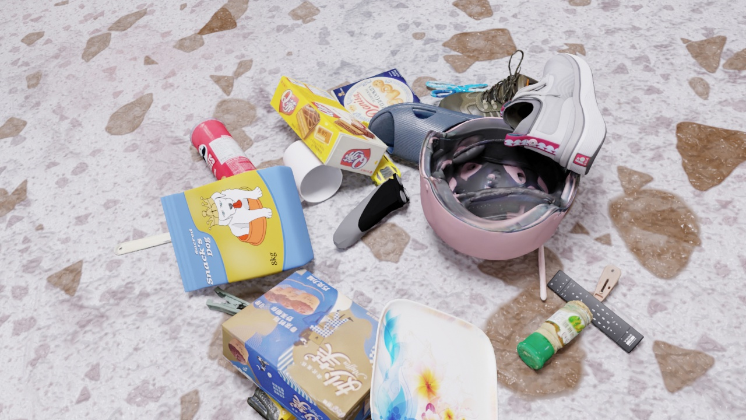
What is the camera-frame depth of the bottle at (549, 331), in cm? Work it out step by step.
Edge pixels: (523, 362), (586, 305)
Actual size across the view: about 11.5 cm
Size in pixels = sqrt((586 - 523)^2 + (362 - 305)^2) = 85 px
Focal length: about 530 px
Distance = focal length * actual size / size in pixels = 530 * 11.5 / 85 = 71.7 cm
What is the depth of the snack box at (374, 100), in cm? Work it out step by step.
Edge pixels: (331, 91), (419, 100)
Actual size across the view: about 17.2 cm
Size in pixels = sqrt((419 - 331)^2 + (100 - 91)^2) = 88 px
Distance = focal length * actual size / size in pixels = 530 * 17.2 / 88 = 103.6 cm
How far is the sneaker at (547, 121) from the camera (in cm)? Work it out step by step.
Edge pixels: (568, 53), (568, 170)
Actual size across the view: about 17.2 cm
Size in pixels = 170 - 53 = 117 px
Distance = focal length * actual size / size in pixels = 530 * 17.2 / 117 = 77.9 cm
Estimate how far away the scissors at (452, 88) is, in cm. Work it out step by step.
Edge pixels: (425, 85), (486, 88)
Actual size across the view: about 11.9 cm
Size in pixels = sqrt((486 - 425)^2 + (88 - 85)^2) = 61 px
Distance = focal length * actual size / size in pixels = 530 * 11.9 / 61 = 103.4 cm
